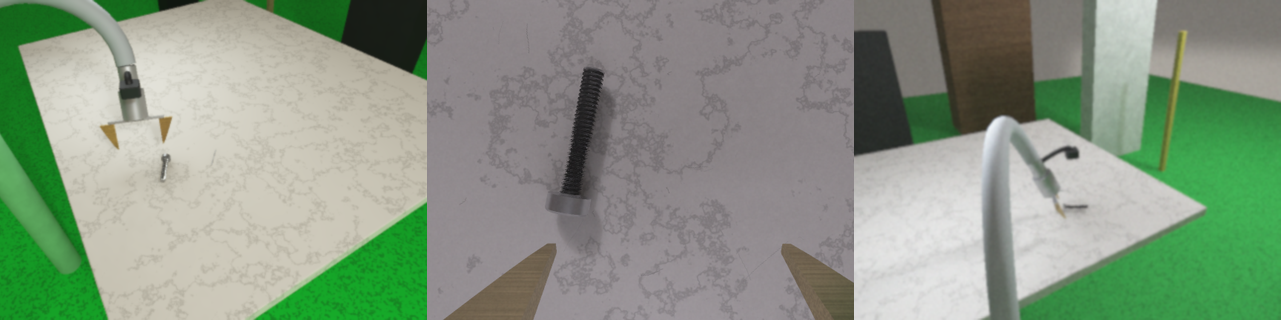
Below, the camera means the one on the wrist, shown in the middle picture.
(1) Please tell me the depth of the bolt at [582, 133] as seen from the camera. In metres, please. Round it.
Solution: 0.18 meters.
(2) Tell me how far it is between the point at [852, 255] and the bolt at [582, 133]. In metres, please. Round it.
Solution: 0.17 meters.
(3) What's the distance to the point at [589, 284] from the camera position, in metres? Round it.
Solution: 0.19 meters.
(4) Is the camera more than 0.1 meters away from the point at [498, 16]?
Solution: Yep.
(5) Give the depth of the point at [821, 37] relative to the camera. In metres, please. Round it.
Solution: 0.20 meters.
(6) Quick one: depth of the point at [852, 255], in metres? Round it.
Solution: 0.19 meters.
